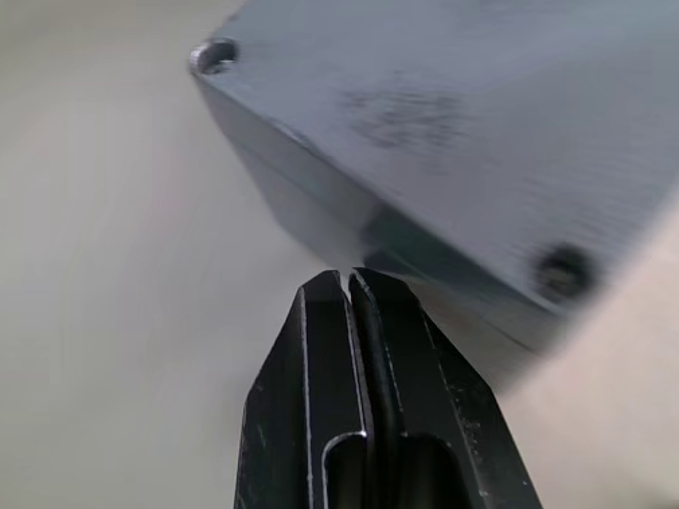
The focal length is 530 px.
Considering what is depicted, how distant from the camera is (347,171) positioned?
0.072 meters

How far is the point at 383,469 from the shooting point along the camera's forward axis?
2.55 inches

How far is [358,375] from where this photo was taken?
6.8 cm

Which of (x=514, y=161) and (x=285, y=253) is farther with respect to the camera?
(x=285, y=253)

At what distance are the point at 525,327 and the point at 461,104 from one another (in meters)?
0.032

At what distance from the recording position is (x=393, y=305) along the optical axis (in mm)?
79

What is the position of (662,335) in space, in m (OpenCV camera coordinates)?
(0.068, 0.017, 0.114)

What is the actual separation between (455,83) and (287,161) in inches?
1.07

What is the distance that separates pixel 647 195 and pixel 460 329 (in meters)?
0.033

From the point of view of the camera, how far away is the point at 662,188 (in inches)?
2.61

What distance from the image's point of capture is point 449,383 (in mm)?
67

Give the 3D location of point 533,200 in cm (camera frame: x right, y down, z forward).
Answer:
(2.4, -0.7, 6.7)

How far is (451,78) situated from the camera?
75 millimetres

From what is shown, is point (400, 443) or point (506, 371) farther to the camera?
point (506, 371)

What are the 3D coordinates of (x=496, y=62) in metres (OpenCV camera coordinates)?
(0.022, -0.027, 0.075)

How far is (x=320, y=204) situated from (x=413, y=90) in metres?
0.023

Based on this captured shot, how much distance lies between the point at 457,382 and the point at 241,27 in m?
0.064

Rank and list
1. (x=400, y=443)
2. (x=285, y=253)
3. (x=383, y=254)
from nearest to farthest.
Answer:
(x=400, y=443), (x=383, y=254), (x=285, y=253)

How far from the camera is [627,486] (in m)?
0.104

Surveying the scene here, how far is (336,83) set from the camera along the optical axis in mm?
79

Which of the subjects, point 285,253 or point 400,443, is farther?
point 285,253

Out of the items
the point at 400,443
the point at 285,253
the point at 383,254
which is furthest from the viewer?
the point at 285,253
